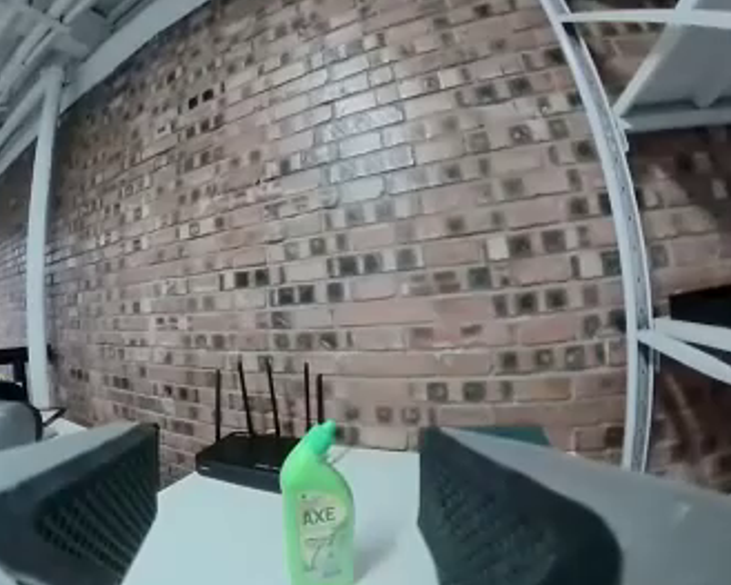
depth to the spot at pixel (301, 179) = 848 mm
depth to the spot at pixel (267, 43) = 871 mm
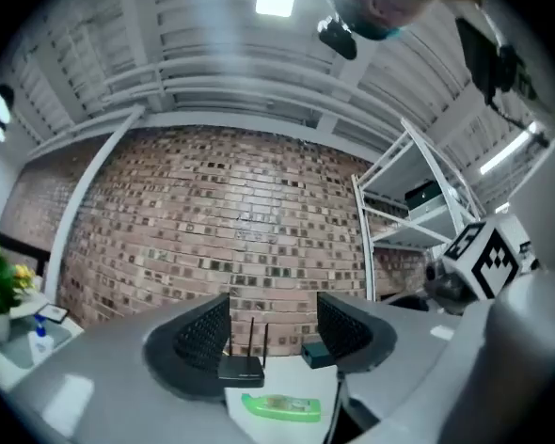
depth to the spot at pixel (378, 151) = 1668 mm
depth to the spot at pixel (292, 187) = 961 mm
